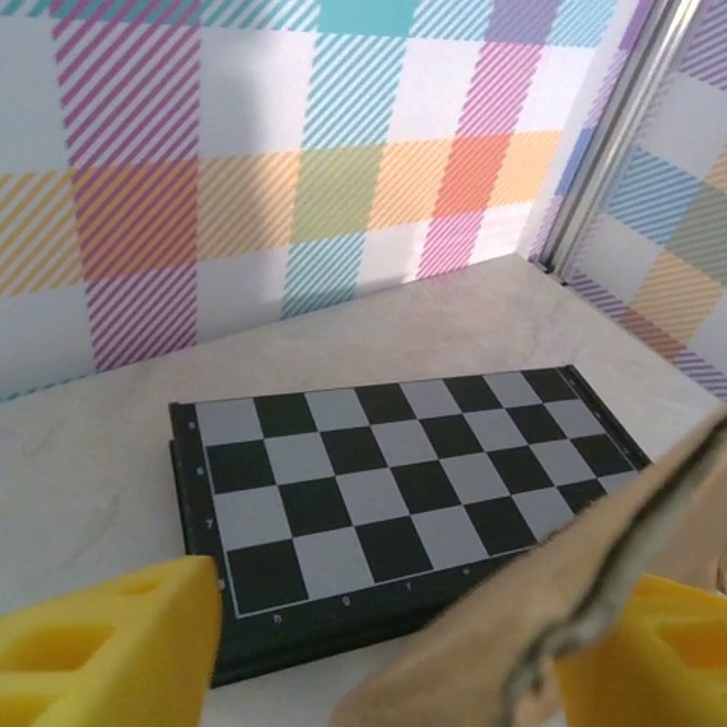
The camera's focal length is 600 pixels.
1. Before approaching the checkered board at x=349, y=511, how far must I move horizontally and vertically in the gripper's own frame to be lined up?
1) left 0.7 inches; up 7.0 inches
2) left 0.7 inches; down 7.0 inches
2) left 0.7 inches; down 7.0 inches
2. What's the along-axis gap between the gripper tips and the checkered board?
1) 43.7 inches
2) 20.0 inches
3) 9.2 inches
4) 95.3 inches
3) 9.2 inches
